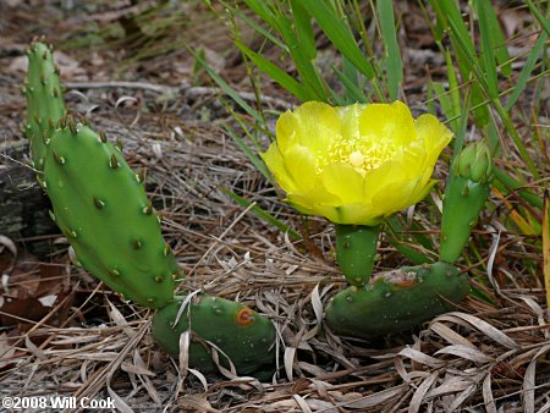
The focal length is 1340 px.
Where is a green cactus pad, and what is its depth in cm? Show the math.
Location: (108, 215)
Edges: (61, 120), (161, 306)
Span in the image = sqrt((161 - 61)**2 + (306 - 120)**2) = 211 px
Real span ~ 8.7 cm
Depth = focal length * real span / span in the image = 1340 * 8.7 / 211 = 55.3 cm
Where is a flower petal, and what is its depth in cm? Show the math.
Location: (386, 124)
Edges: (359, 122), (413, 126)
Span in the image = sqrt((413 - 359)**2 + (126 - 122)**2) = 54 px
Real span ~ 2.3 cm
Depth = focal length * real span / span in the image = 1340 * 2.3 / 54 = 57.1 cm
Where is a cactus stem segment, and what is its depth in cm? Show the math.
Location: (396, 299)
Edges: (326, 321), (467, 279)
Span in the image = sqrt((467 - 326)**2 + (321 - 279)**2) = 147 px
Real span ~ 6.2 cm
Depth = focal length * real span / span in the image = 1340 * 6.2 / 147 = 56.5 cm
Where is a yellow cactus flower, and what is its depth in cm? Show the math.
Location: (355, 160)
Edges: (267, 163), (438, 155)
Span in the image = sqrt((438 - 267)**2 + (163 - 155)**2) = 171 px
Real span ~ 7.0 cm
Depth = focal length * real span / span in the image = 1340 * 7.0 / 171 = 54.9 cm
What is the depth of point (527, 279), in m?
0.655
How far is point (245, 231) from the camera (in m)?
0.744
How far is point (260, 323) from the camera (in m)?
0.585
